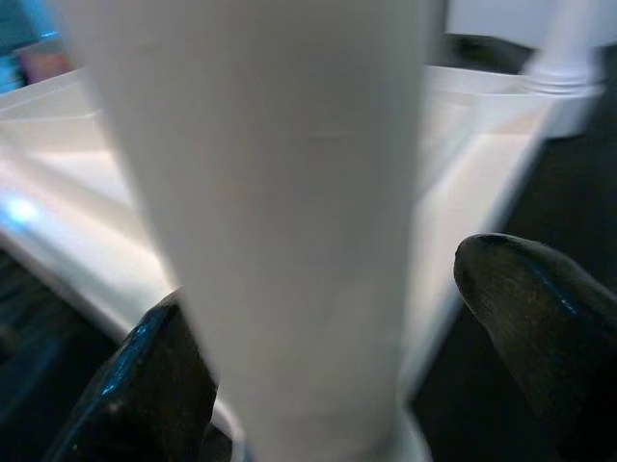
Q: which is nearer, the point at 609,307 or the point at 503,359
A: the point at 609,307
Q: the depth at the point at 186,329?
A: 74 millimeters
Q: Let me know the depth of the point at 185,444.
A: 73 millimeters
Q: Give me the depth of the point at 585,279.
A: 72 millimeters
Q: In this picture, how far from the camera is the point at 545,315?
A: 69 millimeters
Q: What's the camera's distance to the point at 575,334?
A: 63 millimeters
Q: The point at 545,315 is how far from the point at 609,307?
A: 9 millimeters
